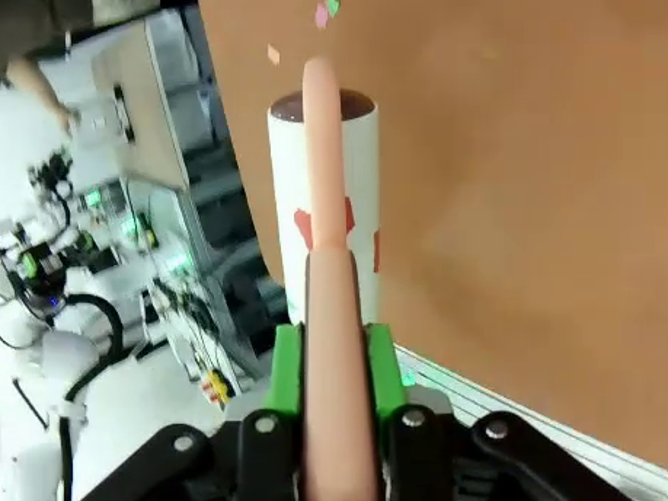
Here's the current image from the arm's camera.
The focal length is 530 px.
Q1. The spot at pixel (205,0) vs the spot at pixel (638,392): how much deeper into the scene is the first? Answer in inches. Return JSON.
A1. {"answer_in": 18.6}

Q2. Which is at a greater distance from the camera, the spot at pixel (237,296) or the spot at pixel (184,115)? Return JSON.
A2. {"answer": "spot at pixel (184,115)"}

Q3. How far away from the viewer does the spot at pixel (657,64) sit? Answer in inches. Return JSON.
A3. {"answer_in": 11.6}

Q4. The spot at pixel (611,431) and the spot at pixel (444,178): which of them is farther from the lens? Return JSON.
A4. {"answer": "spot at pixel (444,178)"}

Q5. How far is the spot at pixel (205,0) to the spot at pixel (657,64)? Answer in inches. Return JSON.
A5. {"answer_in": 31.5}

